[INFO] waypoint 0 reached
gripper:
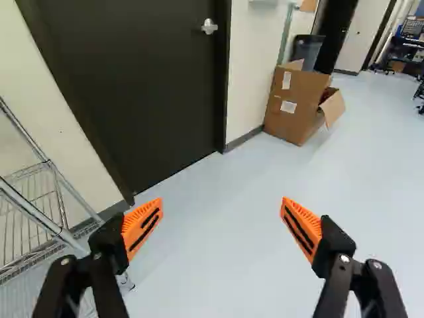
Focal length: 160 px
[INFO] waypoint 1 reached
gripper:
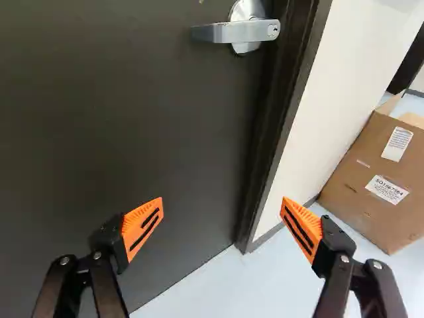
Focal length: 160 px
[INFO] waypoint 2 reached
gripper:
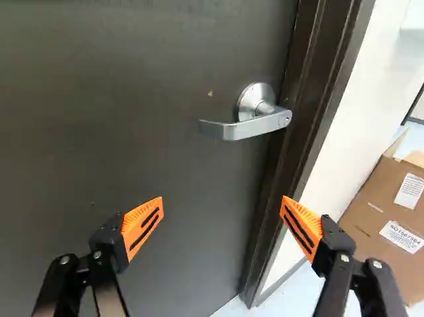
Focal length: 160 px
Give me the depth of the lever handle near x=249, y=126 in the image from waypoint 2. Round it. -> It's roughly 21 cm from the lens.
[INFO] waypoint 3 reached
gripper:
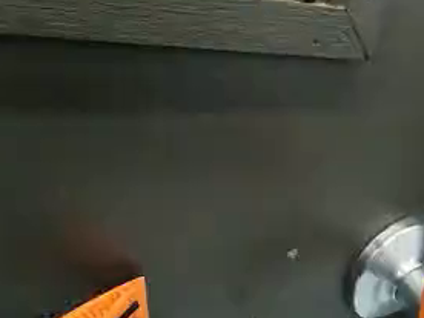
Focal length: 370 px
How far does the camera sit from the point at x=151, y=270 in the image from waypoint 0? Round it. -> Looks like 83 cm.
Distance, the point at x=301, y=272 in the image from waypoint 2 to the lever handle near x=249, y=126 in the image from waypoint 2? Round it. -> 112 cm
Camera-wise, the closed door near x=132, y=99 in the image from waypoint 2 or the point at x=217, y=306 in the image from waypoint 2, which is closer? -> The closed door near x=132, y=99 in the image from waypoint 2 sits closer.
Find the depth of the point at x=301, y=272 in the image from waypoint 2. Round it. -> Depth: 95 cm.
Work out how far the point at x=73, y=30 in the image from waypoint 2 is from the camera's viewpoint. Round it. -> Somewhere near 13 cm.
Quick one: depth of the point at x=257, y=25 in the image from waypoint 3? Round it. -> 15 cm, roughly.
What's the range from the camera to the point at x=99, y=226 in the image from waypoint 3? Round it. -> The camera is 17 cm from the point at x=99, y=226 in the image from waypoint 3.
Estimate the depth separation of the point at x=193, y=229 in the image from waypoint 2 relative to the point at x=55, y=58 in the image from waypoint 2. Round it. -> Close to 23 cm.
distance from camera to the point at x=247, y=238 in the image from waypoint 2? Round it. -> Maybe 57 cm.
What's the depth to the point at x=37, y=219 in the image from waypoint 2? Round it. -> I'd estimate 19 cm.
